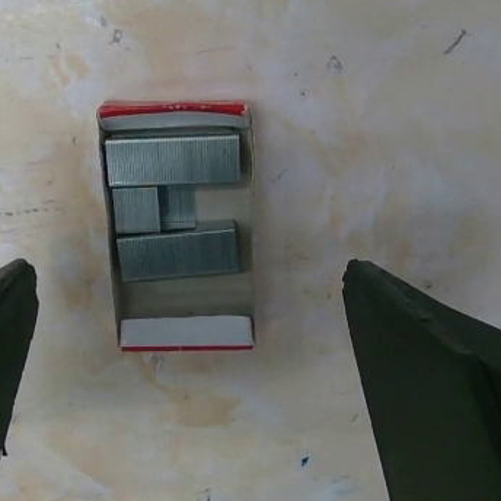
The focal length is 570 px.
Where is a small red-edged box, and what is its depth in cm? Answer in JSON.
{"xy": [176, 159], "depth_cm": 14.7}
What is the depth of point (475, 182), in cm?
15.4
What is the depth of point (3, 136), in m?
0.15
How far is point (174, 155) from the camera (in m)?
0.15
